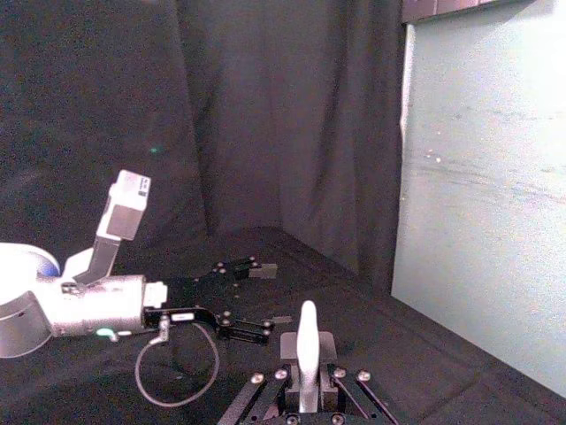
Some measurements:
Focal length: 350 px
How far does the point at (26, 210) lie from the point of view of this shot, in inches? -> Roughly 26.3 in from the viewpoint.
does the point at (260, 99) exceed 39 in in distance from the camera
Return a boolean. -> False
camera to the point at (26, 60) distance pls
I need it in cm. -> That's 59.9 cm.
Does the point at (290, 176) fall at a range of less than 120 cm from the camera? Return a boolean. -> True
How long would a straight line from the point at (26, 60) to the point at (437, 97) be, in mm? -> approx 814 mm
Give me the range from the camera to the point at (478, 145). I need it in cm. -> 72.3 cm.
